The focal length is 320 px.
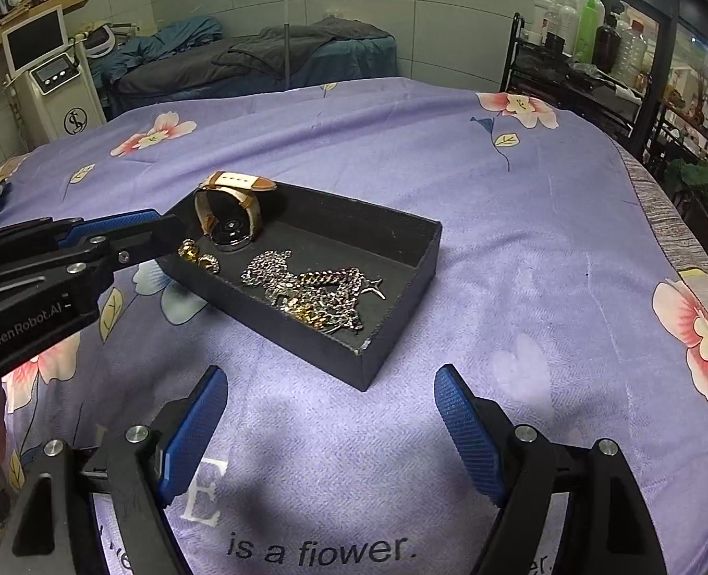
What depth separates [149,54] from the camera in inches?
46.32

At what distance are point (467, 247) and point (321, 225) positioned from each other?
0.350 ft

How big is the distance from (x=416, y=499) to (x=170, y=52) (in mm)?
2104

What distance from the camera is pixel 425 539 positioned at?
10.1cm

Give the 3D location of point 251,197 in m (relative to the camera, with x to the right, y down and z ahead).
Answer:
(-0.074, -0.066, 0.219)

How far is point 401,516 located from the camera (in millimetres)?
112

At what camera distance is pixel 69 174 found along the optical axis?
33.8 centimetres

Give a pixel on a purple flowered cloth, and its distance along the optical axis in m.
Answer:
(512, 205), 0.244 m

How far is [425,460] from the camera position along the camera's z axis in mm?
131

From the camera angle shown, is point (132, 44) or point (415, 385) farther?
point (132, 44)

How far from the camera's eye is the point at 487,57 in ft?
3.12

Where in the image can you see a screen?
(49, 65)

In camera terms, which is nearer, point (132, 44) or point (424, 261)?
point (424, 261)

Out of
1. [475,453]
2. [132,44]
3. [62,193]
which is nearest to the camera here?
[475,453]

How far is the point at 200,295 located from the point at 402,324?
139mm

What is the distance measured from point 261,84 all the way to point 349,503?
3.361 ft

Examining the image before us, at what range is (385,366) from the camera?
6.61 inches

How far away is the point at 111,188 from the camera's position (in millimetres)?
295

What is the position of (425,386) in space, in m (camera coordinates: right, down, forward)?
(0.037, 0.050, 0.157)
